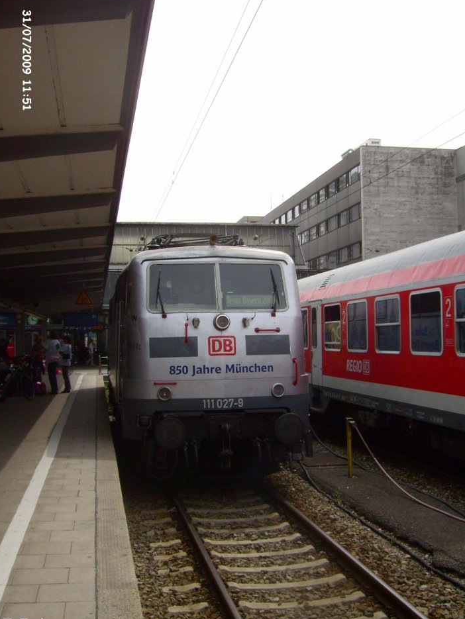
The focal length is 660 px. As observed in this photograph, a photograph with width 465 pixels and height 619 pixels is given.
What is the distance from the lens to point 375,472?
9.22 metres

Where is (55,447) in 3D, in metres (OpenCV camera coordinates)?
(-2.42, 1.90, 8.98)

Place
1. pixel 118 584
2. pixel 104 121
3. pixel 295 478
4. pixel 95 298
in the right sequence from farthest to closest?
pixel 95 298 > pixel 295 478 > pixel 104 121 > pixel 118 584

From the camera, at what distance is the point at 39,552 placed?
4.75 meters

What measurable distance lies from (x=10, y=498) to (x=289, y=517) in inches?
111

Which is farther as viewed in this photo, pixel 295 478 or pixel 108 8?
pixel 295 478

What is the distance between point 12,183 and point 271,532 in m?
5.32

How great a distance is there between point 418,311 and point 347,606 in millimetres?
4985

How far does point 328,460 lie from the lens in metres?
10.1

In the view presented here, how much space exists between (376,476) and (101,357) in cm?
1646

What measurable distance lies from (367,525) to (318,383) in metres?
6.40

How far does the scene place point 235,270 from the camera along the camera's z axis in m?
8.00

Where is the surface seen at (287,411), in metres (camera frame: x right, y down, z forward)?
(0.63, 1.18, 7.62)

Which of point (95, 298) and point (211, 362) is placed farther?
point (95, 298)

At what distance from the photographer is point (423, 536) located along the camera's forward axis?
6.20m

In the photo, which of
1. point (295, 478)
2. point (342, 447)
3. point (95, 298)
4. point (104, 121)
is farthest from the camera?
point (95, 298)

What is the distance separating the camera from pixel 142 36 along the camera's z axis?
17.6 feet

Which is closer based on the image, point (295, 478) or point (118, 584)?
point (118, 584)

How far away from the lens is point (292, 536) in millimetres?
6298

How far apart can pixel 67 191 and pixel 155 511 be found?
4568 mm

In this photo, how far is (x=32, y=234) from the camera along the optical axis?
1136cm

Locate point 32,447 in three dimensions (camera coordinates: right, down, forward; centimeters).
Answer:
(-276, 190, 906)

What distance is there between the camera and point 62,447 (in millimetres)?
9043
